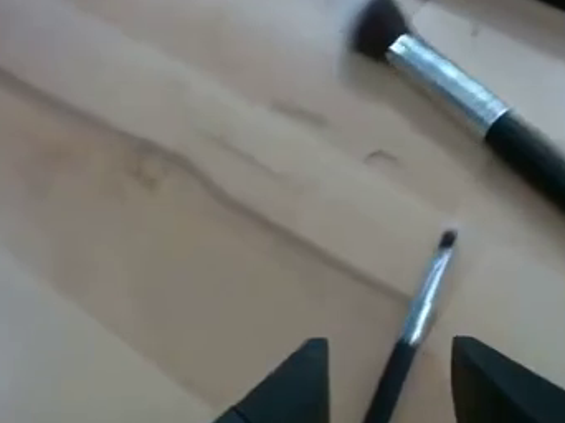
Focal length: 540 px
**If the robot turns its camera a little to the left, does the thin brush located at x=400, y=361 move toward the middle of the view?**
No.

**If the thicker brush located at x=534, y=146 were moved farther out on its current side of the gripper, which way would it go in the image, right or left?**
Right.

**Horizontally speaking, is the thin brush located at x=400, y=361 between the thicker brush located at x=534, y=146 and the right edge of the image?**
No.

